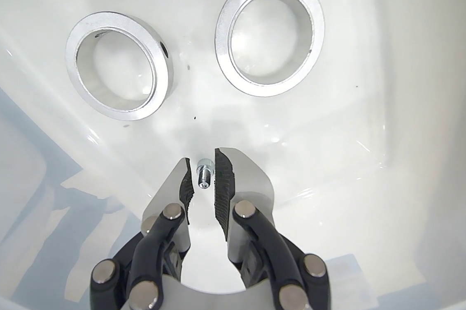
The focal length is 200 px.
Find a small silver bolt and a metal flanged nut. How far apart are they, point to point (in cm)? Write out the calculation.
Small silver bolt: at (206, 166), depth ≈ 13.6 cm
Metal flanged nut: at (83, 38), depth ≈ 8.6 cm
Offset in the image plane ≈ 7.7 cm
Depth offset = 13.6 − 8.6 = 5.0 cm
Straight-line distance = √(offset in the image plane² + depth offset²) = √(7.7² + 5.0²) = 9.2 cm
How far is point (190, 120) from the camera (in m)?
0.122
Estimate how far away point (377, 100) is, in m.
0.117
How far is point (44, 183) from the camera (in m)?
0.152
